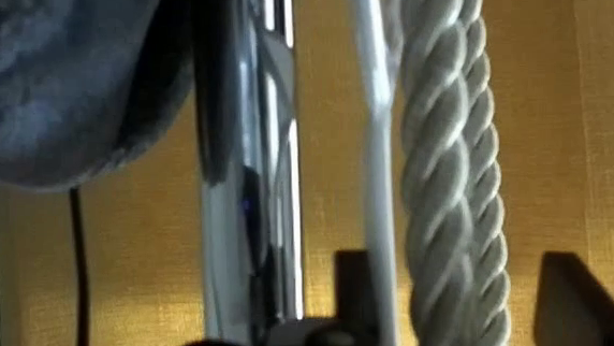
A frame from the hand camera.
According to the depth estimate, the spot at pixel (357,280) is 5.8 inches from the camera.
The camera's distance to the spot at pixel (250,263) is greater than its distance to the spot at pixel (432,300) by 1.5 inches.
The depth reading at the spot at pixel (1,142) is 5.7 inches.
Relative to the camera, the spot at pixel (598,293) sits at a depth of 5.5 inches.
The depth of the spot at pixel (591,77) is 28.3 inches.
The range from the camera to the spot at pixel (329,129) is 31.7 inches.
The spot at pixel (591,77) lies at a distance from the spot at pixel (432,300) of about 24.8 inches.
